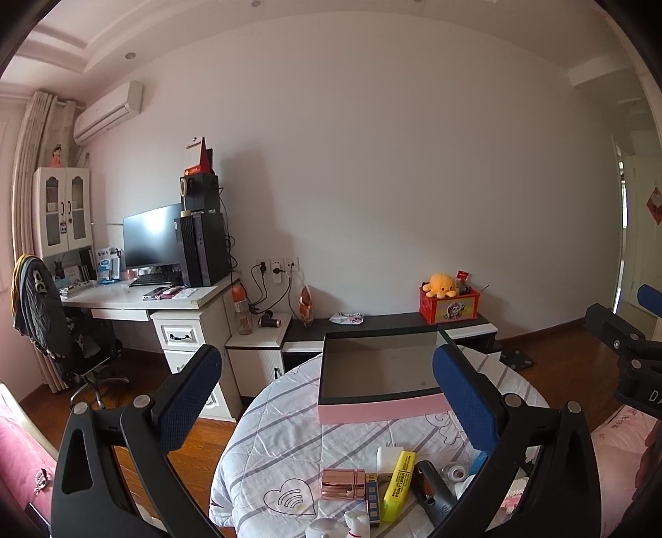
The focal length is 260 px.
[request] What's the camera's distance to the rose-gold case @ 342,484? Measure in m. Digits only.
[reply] 0.220
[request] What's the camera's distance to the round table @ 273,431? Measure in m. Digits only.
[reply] 0.352
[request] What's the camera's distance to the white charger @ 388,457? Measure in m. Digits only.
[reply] 0.270
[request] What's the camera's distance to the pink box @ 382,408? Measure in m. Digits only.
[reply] 0.360
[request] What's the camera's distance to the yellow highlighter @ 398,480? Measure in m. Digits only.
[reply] 0.224
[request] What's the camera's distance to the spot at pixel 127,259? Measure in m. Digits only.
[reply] 1.367
